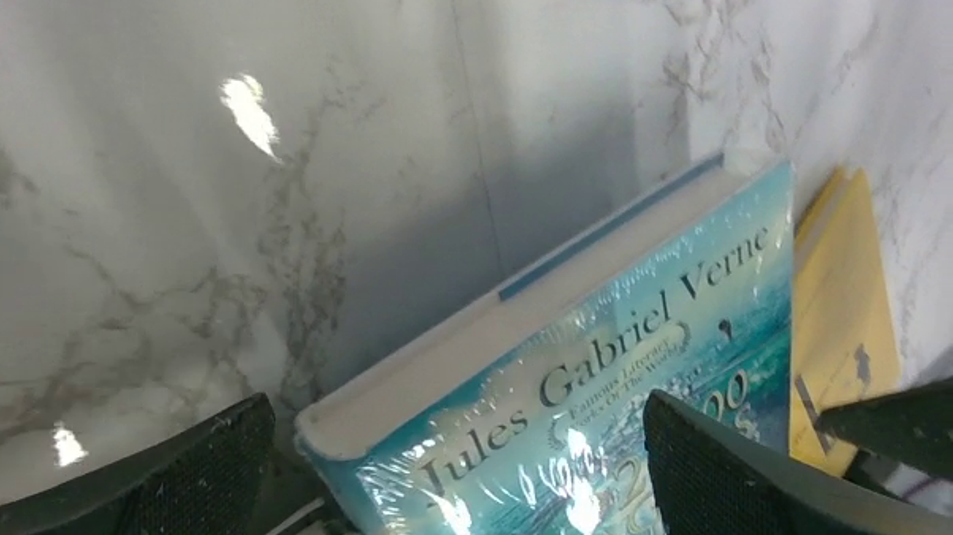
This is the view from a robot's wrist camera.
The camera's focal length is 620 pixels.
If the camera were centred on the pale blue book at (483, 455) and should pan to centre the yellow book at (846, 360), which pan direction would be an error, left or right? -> left
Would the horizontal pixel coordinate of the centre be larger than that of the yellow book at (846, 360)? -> no
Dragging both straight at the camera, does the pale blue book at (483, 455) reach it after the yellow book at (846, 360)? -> no
